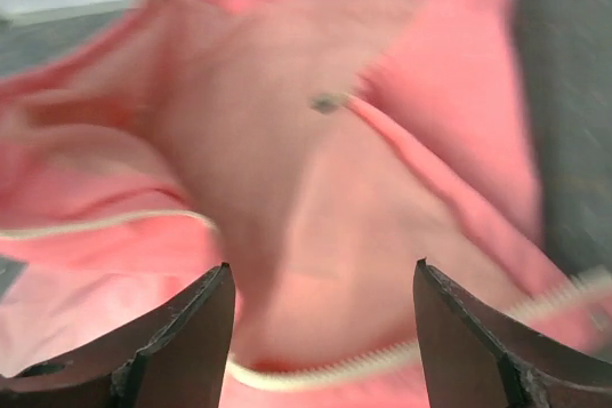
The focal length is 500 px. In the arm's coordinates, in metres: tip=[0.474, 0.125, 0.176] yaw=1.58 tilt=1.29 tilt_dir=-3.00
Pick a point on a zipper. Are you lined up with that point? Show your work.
Zipper: at (592, 286)
Going straight down, the gripper lands at: (447, 342)
Error right in the image ~ 0.079 m
Error up in the image ~ 0.017 m
Image right, in the arm's axes = (cos(yaw), sin(yaw)) = (cos(1.58), sin(1.58)) = (-0.009, 1.000)
Image up, in the arm's axes = (-sin(yaw), cos(yaw)) = (-1.000, -0.009)
Move = error right * image right + error up * image up = 0.079 * (-0.009, 1.000) + 0.017 * (-1.000, -0.009) = (-0.018, 0.079) m
Target = tip + move = (0.474, 0.125) + (-0.018, 0.079) = (0.456, 0.204) m
Distance to move = sqrt((-0.018)**2 + 0.079**2) = 0.081 m
Lined up (within 0.02 m)? 0.081 >= 0.02, so no
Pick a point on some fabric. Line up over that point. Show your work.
Fabric: at (292, 133)
Going straight down, the gripper lands at: (447, 342)
Error right in the image ~ -0.102 m
Error up in the image ~ 0.165 m
Image right, in the arm's axes = (cos(yaw), sin(yaw)) = (cos(1.58), sin(1.58)) = (-0.009, 1.000)
Image up, in the arm's axes = (-sin(yaw), cos(yaw)) = (-1.000, -0.009)
Move = error right * image right + error up * image up = -0.102 * (-0.009, 1.000) + 0.165 * (-1.000, -0.009) = (-0.164, -0.103) m
Target = tip + move = (0.474, 0.125) + (-0.164, -0.103) = (0.310, 0.022) m
Distance to move = sqrt((-0.164)**2 + (-0.103)**2) = 0.194 m
Lined up before the move (within 0.02 m)? 0.194 >= 0.02, so no
